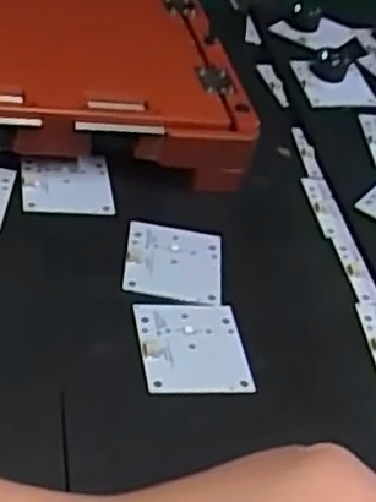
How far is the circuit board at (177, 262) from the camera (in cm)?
37.1
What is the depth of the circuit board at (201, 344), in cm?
33.5
